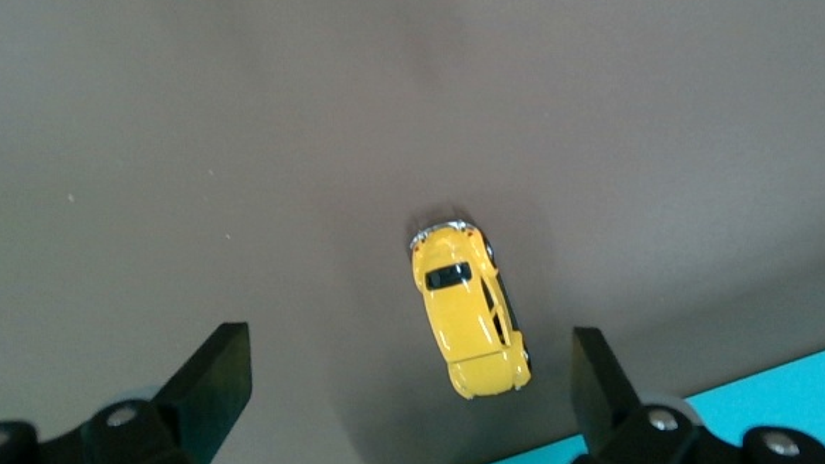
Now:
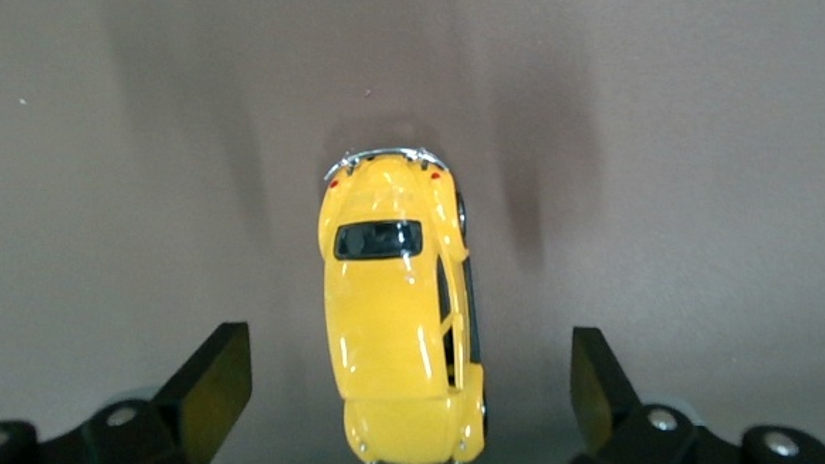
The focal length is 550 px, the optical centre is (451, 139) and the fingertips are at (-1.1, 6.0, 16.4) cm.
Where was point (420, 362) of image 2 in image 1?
[484, 335]
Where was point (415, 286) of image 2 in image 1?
[472, 296]
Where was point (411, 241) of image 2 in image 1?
[464, 273]
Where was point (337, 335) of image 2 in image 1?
[437, 330]
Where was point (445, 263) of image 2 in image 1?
[485, 280]
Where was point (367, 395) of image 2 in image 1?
[459, 358]
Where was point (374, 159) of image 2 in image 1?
[435, 231]
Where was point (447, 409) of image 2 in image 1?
[504, 358]
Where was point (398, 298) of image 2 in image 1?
[464, 304]
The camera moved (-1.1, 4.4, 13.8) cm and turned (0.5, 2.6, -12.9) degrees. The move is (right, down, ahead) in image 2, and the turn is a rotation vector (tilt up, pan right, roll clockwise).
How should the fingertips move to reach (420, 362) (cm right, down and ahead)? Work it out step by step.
Match in image 1: (484, 335)
Lens distortion: small
Without the rotation = (484, 335) rotated by (-0.5, -2.6, 12.9) degrees = (414, 340)
Parallax in y = 340 - 362 = -22 px
Pixels from centre = 340 - 139 = 201 px
Depth = (focal length * move down - pixels from centre * move ahead) / parallax = (550 * 4.4 - 201 * 13.8) / (-22) = (2420 - 2773.8) / (-22) = -353.8 / (-22) = 16.1 cm
Right of the camera = (x - centre x) * depth / focal length = (420 - 451) * 16.1 / 550 = -0.9 cm
Down from the camera = (y - centre y) * depth / focal length = (362 - 139) * 16.1 / 550 = 6.5 cm
Offset = (right, down, depth) - fingertips = (-0.9, 6.5, 16.1) - (-1.1, 6.0, 16.4) = (0.2, 0.5, -0.3) cm
If I closed now, would that point be between the fingertips? yes
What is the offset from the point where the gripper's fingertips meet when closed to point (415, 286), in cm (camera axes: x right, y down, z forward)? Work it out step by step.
Match in image 1: (472, 296)
Lens distortion: small, but the parallax is too slight for a reliable depth
Depth by eye: about 15.6 cm
Right of the camera = (x - centre x) * depth / focal length = (415 - 451) * 15.6 / 550 = -1.0 cm
Down from the camera = (y - centre y) * depth / focal length = (286 - 139) * 15.6 / 550 = 4.2 cm
Offset = (right, down, depth) - fingertips = (-1.0, 4.2, 15.6) - (-1.1, 6.0, 16.4) = (0.1, -1.8, -0.8) cm
If I closed now, would that point be between the fingertips? no
